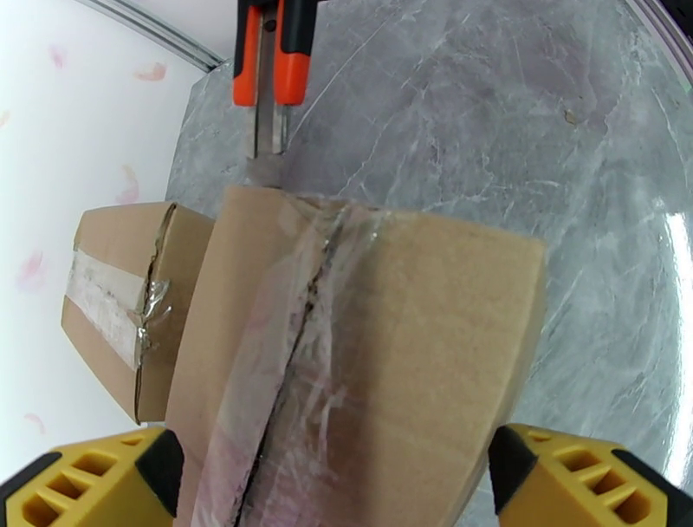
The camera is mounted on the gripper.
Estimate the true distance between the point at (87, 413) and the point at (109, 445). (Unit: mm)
452 millimeters
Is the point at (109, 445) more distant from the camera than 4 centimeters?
yes
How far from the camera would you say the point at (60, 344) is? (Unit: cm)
The point at (60, 344) sits about 36.7 centimeters away.
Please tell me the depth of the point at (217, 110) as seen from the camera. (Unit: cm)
Looks like 50.7 centimeters.
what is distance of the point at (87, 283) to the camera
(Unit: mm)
265 millimeters from the camera.
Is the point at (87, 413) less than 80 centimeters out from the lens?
yes
